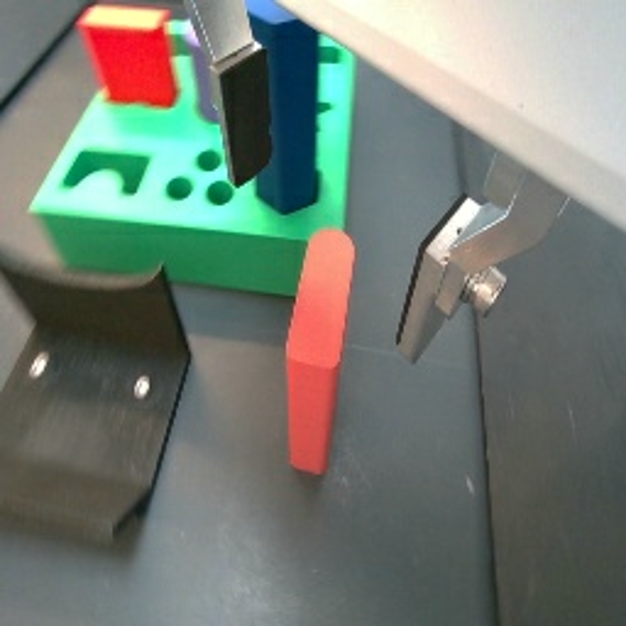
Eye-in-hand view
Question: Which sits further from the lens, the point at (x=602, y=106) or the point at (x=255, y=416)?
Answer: Between the point at (x=255, y=416) and the point at (x=602, y=106), the object deeper in the scene is the point at (x=255, y=416).

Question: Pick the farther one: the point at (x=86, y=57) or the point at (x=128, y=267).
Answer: Between the point at (x=86, y=57) and the point at (x=128, y=267), the one lying at greater depth is the point at (x=86, y=57).

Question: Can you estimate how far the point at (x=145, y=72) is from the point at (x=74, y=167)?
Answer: The point at (x=74, y=167) and the point at (x=145, y=72) sit about 83 mm from each other.

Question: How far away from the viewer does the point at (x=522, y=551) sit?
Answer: The range from the camera to the point at (x=522, y=551) is 206 mm.

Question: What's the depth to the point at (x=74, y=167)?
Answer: Along the camera's viewing axis, the point at (x=74, y=167) is 303 mm out.

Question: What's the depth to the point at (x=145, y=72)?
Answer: Relative to the camera, the point at (x=145, y=72) sits at a depth of 318 mm.

